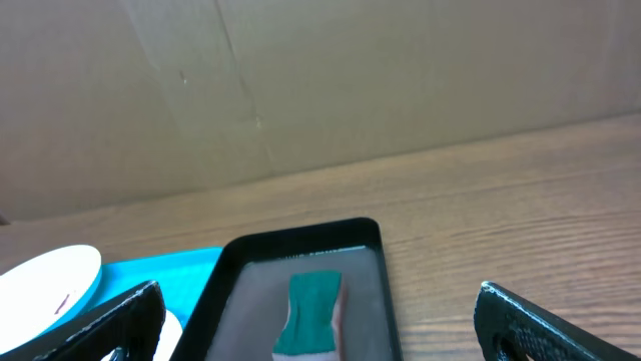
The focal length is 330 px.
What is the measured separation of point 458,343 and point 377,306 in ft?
0.253

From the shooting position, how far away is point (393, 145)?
1.994 feet

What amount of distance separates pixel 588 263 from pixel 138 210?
72.3 centimetres

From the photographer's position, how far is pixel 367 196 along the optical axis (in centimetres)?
50.4

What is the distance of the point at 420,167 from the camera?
546 mm

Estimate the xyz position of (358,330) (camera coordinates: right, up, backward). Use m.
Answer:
(0.037, -0.137, -0.293)

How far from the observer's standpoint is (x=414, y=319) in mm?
291

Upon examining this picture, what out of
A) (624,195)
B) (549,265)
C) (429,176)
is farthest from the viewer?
(429,176)

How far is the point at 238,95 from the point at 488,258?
0.464 metres

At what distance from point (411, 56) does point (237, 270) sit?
42.1 cm

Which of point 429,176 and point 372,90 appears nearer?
point 429,176

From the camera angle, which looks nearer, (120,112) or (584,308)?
(584,308)

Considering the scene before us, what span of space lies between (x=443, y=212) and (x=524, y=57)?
12.08 inches

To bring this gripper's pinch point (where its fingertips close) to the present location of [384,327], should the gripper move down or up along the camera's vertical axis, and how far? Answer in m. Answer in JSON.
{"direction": "down", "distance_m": 0.098}

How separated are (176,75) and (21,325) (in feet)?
1.376

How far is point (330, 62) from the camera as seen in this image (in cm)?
54.3

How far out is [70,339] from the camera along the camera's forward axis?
6.1 centimetres

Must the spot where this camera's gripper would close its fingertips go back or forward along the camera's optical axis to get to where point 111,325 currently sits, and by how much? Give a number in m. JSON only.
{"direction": "back", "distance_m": 0.023}

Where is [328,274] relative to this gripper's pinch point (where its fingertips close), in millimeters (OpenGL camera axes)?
(10, -57, -221)

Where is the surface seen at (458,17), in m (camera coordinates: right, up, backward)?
(0.216, 0.248, -0.496)

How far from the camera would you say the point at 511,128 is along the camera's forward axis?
57.6 cm

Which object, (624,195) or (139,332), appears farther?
(624,195)

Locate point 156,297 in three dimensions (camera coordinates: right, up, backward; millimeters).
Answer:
(-46, -34, -92)

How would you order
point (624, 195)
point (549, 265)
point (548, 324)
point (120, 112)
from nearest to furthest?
point (548, 324) → point (549, 265) → point (624, 195) → point (120, 112)

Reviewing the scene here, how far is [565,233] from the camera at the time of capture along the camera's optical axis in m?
0.340

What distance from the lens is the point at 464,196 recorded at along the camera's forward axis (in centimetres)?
44.3

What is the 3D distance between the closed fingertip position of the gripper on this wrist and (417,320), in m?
0.233
